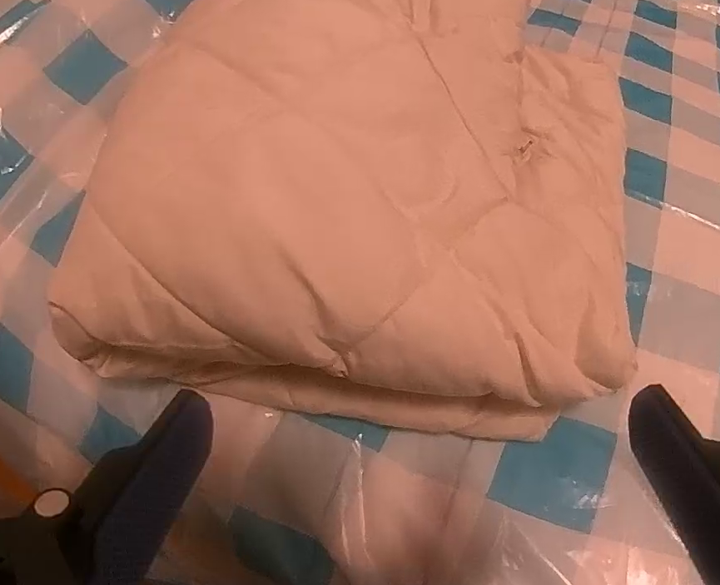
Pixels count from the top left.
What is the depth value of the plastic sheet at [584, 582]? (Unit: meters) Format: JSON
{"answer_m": 0.20}
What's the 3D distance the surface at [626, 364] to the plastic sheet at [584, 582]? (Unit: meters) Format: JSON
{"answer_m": 0.11}
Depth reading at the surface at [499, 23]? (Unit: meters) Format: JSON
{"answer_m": 0.27}
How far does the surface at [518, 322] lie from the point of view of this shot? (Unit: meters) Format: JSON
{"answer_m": 0.20}
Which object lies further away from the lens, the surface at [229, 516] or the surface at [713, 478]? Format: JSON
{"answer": "surface at [229, 516]"}
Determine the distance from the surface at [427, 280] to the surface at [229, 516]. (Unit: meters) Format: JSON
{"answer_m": 0.16}
